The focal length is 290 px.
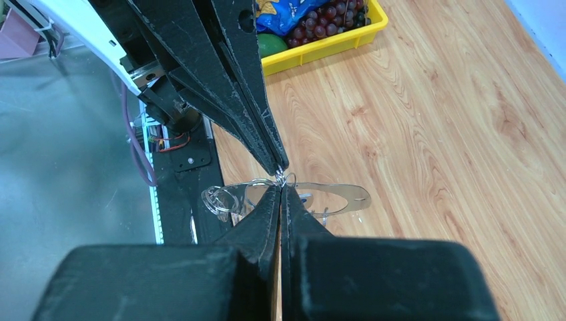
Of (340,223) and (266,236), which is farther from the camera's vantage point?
(340,223)

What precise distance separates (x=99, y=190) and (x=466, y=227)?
64.4 cm

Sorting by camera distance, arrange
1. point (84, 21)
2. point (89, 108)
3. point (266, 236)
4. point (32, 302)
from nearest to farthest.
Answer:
point (266, 236), point (84, 21), point (32, 302), point (89, 108)

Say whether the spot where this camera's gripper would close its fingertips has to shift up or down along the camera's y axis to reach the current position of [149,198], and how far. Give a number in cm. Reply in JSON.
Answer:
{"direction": "down", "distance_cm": 5.3}

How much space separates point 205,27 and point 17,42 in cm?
71.5

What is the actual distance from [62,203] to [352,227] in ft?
1.688

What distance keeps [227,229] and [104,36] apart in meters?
0.334

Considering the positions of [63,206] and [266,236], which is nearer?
[266,236]

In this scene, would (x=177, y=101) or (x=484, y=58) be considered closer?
(x=177, y=101)

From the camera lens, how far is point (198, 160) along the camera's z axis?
0.523 meters

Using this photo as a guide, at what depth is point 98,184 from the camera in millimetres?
518

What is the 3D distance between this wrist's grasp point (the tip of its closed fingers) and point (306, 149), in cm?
39.1

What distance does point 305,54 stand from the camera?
562 mm

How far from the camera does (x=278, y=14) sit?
55.2cm

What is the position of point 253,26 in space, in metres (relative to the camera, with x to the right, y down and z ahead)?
(-0.011, -0.058, 0.124)

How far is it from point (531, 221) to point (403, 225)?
0.715 ft

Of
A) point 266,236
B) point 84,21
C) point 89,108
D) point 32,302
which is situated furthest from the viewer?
point 89,108

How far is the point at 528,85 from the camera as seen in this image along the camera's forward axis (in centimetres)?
57.0

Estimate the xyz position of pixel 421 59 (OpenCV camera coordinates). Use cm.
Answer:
(29.7, -20.7, 59.6)

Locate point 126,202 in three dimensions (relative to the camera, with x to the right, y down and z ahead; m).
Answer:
(-0.272, 0.077, 0.504)

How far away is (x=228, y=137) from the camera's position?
546mm

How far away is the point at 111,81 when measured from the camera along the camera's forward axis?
594 mm

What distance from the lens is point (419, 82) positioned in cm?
57.8

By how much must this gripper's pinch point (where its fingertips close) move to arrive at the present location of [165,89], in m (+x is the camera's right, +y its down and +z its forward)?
(-0.163, -0.120, 0.271)

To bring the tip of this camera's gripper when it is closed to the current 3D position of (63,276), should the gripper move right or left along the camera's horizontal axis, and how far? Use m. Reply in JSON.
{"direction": "left", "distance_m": 0.019}

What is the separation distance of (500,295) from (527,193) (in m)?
0.185

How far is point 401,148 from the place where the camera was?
53.0cm
